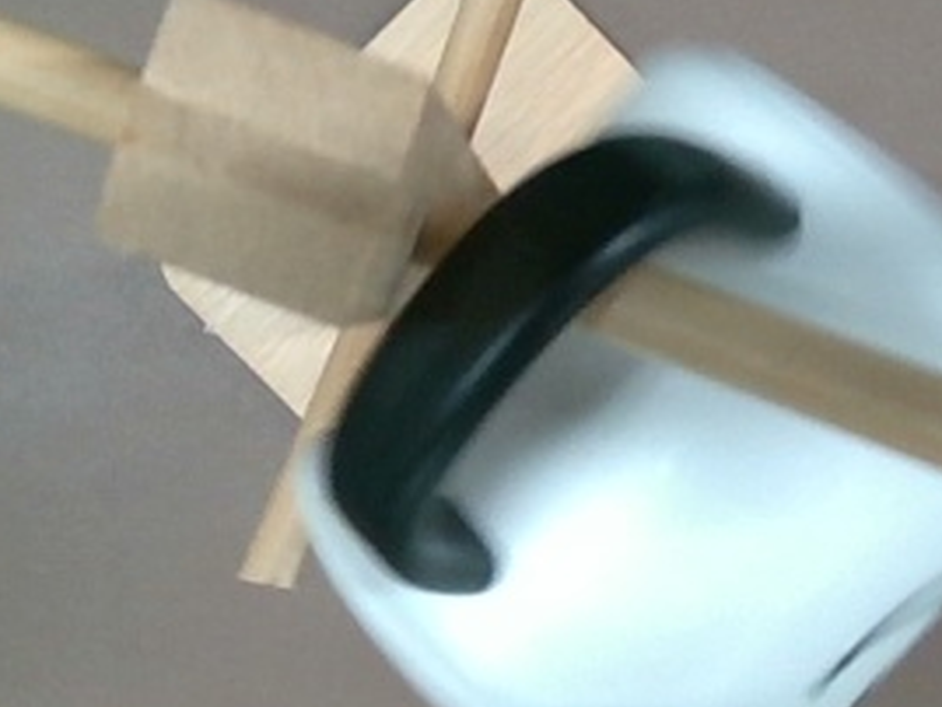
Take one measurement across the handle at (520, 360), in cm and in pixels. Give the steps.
Actual span ≈ 5.1 cm
Endpoints: (364, 542), (702, 149)
Apparent span = √((702 − 364)² + (542 − 149)²) = 518 px
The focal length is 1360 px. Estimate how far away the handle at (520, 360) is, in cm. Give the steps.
Distance = focal length × actual span ÷ apparent span = 1360 × 5.1 ÷ 518 = 13.4 cm
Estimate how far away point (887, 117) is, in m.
0.468
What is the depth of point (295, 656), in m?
0.466
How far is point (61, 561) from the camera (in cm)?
46.2
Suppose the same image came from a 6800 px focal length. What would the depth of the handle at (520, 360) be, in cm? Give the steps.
Distance = focal length × actual span ÷ apparent span = 6800 × 5.1 ÷ 518 = 66.9 cm
